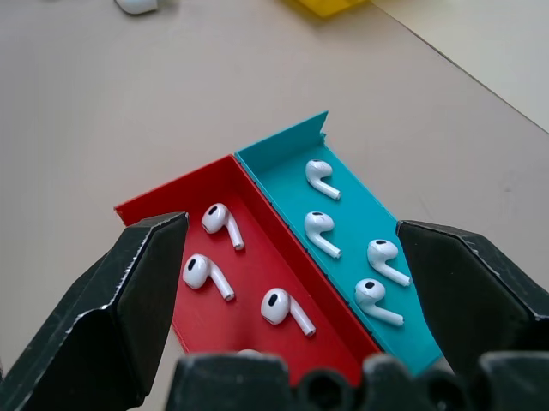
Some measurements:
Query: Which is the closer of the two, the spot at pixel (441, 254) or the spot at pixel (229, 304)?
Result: The spot at pixel (441, 254)
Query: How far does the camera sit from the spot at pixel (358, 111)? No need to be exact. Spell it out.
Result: Two hundred sixty-eight millimetres
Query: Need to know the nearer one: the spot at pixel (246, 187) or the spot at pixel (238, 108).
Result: The spot at pixel (246, 187)
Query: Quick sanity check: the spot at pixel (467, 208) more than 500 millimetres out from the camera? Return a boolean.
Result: False
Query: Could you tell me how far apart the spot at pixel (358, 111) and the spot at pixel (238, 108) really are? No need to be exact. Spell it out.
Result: Ninety-five millimetres
